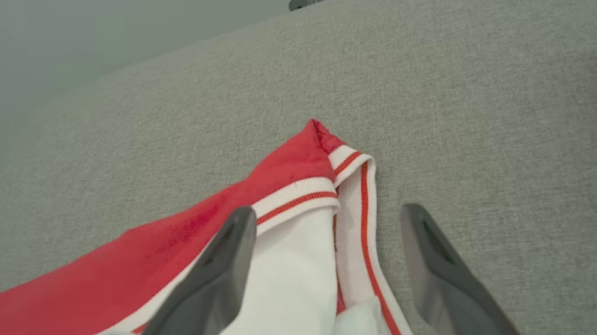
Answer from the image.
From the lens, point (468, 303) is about 7.1 cm away.
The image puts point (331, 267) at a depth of 16.1 cm.
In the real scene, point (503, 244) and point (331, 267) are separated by 7.3 cm, point to point.
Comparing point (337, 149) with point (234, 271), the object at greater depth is point (337, 149).
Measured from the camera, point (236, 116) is 26.4 cm away.
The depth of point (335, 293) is 15.6 cm.
